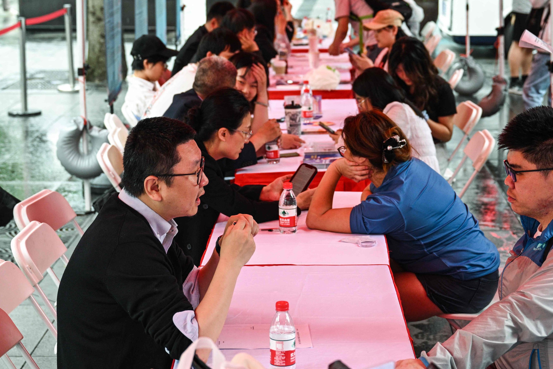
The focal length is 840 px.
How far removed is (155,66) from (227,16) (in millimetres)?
1176

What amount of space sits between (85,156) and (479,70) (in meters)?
5.27

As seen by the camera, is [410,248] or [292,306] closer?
[292,306]

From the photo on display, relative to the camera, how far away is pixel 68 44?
1005 centimetres

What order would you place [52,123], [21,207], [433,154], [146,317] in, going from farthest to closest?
1. [52,123]
2. [433,154]
3. [21,207]
4. [146,317]

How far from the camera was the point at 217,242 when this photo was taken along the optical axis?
9.41 feet

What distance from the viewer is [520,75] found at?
33.2 feet

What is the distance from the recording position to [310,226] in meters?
3.50

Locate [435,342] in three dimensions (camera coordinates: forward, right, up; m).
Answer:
(4.07, 0.78, -0.78)

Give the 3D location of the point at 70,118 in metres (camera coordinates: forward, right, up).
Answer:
(8.86, -2.16, 0.69)

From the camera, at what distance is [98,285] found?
2248mm

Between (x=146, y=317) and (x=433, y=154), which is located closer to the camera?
(x=146, y=317)

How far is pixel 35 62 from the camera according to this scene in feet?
40.4

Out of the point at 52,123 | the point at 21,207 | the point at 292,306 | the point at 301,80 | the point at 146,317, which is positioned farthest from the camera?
the point at 52,123

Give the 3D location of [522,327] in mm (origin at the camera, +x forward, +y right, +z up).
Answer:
(2161, 642, -373)

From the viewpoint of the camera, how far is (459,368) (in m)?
2.16

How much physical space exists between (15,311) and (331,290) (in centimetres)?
222

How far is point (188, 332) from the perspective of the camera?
7.26ft

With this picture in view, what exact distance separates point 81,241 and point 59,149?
3.70 m

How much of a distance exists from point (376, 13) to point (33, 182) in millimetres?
3699

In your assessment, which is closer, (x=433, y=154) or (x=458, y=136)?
(x=433, y=154)

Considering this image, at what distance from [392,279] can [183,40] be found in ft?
35.1

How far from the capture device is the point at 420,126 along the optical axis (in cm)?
445
